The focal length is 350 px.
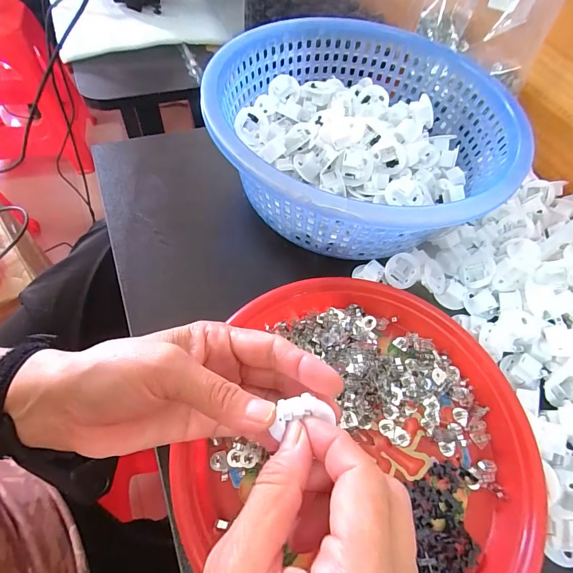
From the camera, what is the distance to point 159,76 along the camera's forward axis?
1.591 feet

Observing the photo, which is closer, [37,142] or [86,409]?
[86,409]

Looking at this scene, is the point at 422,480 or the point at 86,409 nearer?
the point at 86,409

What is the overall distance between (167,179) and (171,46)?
0.254m

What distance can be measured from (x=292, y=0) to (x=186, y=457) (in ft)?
1.979

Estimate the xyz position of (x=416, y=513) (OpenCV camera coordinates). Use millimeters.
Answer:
(86, 149, 233)

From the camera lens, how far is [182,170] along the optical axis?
1.288 ft

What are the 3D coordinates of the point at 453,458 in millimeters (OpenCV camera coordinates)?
(121, 124, 256)

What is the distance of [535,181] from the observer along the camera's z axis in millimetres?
399

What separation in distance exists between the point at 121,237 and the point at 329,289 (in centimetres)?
20.1

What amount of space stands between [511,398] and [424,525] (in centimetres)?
11.3

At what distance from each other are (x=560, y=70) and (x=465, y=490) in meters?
0.437

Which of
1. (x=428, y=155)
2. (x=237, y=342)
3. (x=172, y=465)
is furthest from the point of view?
(x=428, y=155)

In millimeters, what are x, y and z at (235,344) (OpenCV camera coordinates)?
(-29, 33, 201)

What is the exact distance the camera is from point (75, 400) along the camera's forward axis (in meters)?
0.170

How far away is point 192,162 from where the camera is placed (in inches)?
15.61

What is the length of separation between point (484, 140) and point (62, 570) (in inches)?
20.46

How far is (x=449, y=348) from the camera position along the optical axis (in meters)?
0.292

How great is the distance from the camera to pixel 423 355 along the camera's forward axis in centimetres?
29.1

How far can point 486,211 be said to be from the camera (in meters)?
0.249

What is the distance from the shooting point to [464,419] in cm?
27.3

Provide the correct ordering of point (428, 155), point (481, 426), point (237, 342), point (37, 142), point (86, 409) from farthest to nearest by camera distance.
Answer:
point (37, 142) → point (428, 155) → point (481, 426) → point (237, 342) → point (86, 409)

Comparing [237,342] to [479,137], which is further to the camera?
[479,137]
